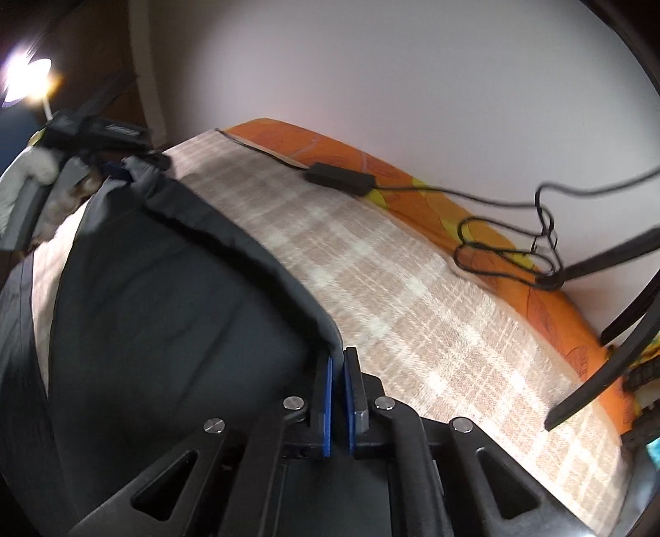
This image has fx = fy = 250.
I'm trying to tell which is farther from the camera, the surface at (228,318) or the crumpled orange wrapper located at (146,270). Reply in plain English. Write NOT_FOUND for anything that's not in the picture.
NOT_FOUND
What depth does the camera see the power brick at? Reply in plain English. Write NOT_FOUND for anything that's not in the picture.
Maybe 0.21 meters.
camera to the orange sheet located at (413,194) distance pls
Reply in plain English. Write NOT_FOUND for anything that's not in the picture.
Somewhere near 0.22 meters.
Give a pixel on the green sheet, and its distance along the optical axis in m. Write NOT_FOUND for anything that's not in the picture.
NOT_FOUND
